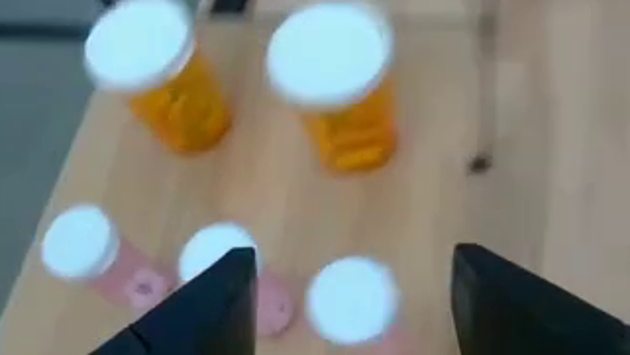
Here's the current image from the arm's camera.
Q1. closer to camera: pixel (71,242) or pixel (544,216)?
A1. pixel (71,242)

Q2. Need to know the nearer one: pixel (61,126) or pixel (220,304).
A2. pixel (220,304)

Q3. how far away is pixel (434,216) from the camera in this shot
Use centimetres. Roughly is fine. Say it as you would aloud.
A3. twenty-six centimetres

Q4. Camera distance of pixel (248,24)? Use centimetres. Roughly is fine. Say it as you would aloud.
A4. thirty-three centimetres

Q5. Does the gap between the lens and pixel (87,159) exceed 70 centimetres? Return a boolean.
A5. false

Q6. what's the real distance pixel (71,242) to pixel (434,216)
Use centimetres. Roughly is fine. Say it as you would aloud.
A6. fourteen centimetres

